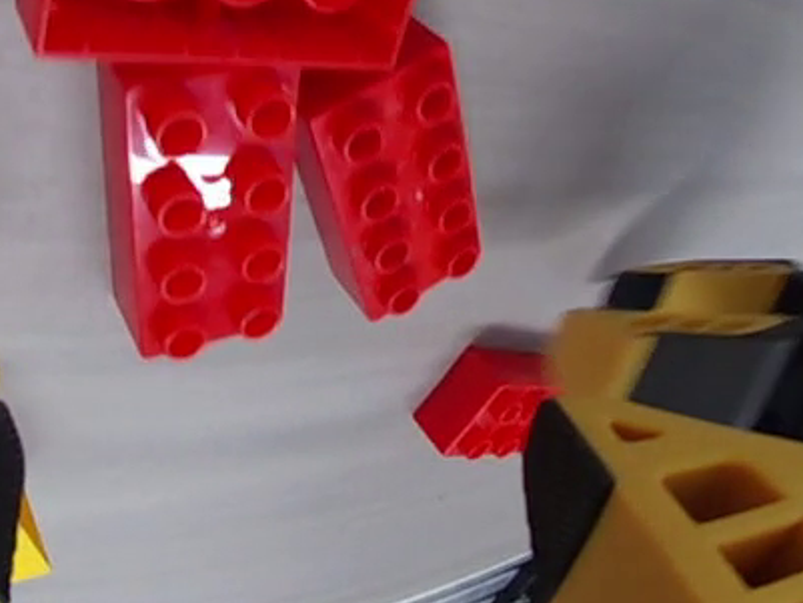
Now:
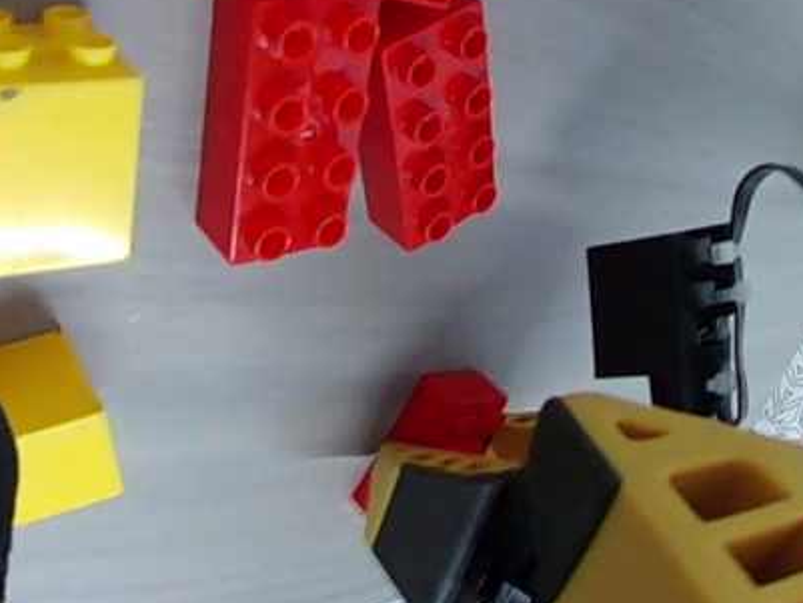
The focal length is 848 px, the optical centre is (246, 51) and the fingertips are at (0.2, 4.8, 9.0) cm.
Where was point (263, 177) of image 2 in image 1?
[161, 279]
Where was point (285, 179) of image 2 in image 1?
[189, 279]
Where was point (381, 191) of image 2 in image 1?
[339, 254]
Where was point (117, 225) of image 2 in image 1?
out of view
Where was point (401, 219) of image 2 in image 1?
[361, 289]
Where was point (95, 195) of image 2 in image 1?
out of view
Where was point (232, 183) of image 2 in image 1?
[133, 279]
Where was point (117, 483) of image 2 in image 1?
[43, 565]
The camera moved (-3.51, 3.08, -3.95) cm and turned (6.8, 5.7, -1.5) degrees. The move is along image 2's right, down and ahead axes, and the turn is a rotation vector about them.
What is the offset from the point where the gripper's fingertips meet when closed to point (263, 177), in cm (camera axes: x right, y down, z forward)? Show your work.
Same point in image 1: (161, 279)
Lens distortion: small
With the camera's turn undone = (161, 279) rotated by (-6.8, -5.7, 1.5) degrees = (62, 392)
Parallax in y = 392 - 177 = 215 px
Pixels from centre = 392 - 51 = 341 px
Depth = (focal length · move down - pixels from centre · move ahead) / parallax = (848 · 3.08 - 341 · (-3.95)) / 215 = (2611.84 - (-1346.95)) / 215 = 3958.79 / 215 = 18.4 cm
Right of the camera = (x - centre x) · depth / focal length = (263 - 246) · 18.4 / 848 = 0.4 cm
Down from the camera = (y - centre y) · depth / focal length = (177 - 51) · 18.4 / 848 = 2.7 cm
From the fingertips = (right, down, depth) - fingertips = (0.4, 2.7, 18.4) - (0.2, 4.8, 9.0) = (0.2, -2.1, 9.4) cm
Between the fingers? no
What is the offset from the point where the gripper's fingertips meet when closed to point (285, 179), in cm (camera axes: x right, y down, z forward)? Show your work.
Same point in image 1: (189, 279)
Lens distortion: small
With the camera's turn undone = (189, 279) rotated by (-6.8, -5.7, 1.5) degrees = (92, 392)
Parallax in y = 392 - 179 = 213 px
Pixels from centre = 392 - 51 = 341 px
Depth = (focal length · move down - pixels from centre · move ahead) / parallax = (848 · 3.08 - 341 · (-3.95)) / 213 = (2611.84 - (-1346.95)) / 213 = 3958.79 / 213 = 18.6 cm
Right of the camera = (x - centre x) · depth / focal length = (285 - 246) · 18.6 / 848 = 0.9 cm
Down from the camera = (y - centre y) · depth / focal length = (179 - 51) · 18.6 / 848 = 2.8 cm
From the fingertips = (right, down, depth) - fingertips = (0.9, 2.8, 18.6) - (0.2, 4.8, 9.0) = (0.7, -2.0, 9.6) cm
Between the fingers? no
